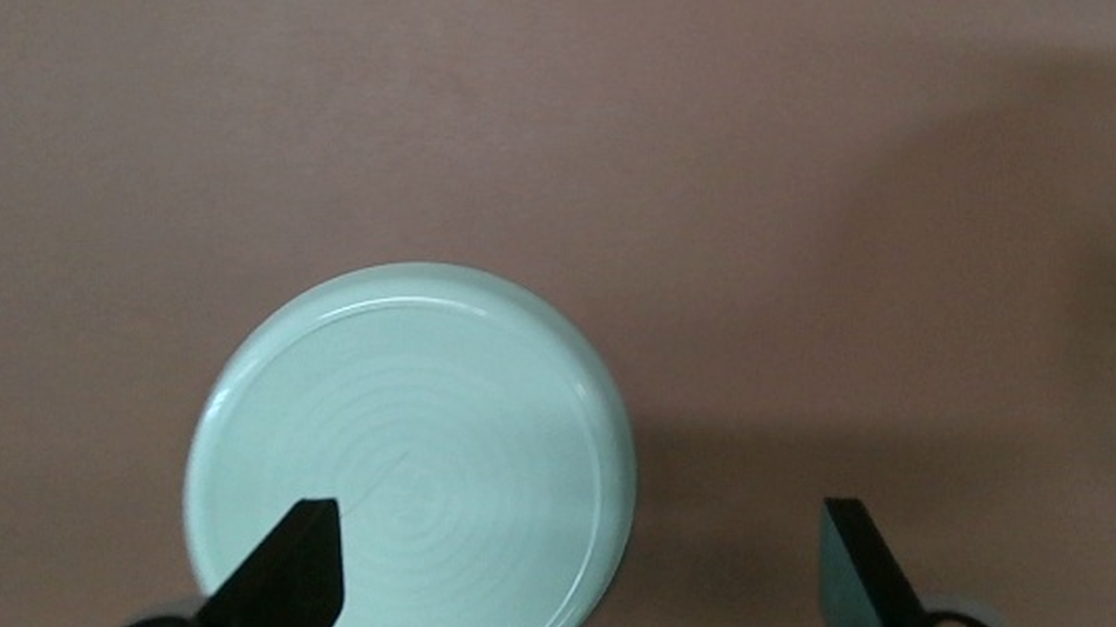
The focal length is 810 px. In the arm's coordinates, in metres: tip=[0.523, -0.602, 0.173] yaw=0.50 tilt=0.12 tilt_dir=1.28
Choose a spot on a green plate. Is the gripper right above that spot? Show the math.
Green plate: at (408, 475)
Spot straight below the gripper: (572, 364)
Gap right in the image: about -0.064 m
Gap up in the image: about -0.040 m
Image right, in the arm's axes = (cos(yaw), sin(yaw)) = (cos(0.50), sin(0.50)) = (0.878, 0.479)
Image up, in the arm's axes = (-sin(yaw), cos(yaw)) = (-0.479, 0.878)
Move = gap right * image right + gap up * image up = -0.064 * (0.878, 0.479) + (-0.040) * (-0.479, 0.878) = (-0.037, -0.066) m
New position = tip + move = (0.523, -0.602) + (-0.037, -0.066) = (0.486, -0.668) m
Distance to move = sqrt((-0.037)^2 + (-0.066)^2) = 0.076 m
Lined up (within 0.02 m)? 0.076 >= 0.02, so no
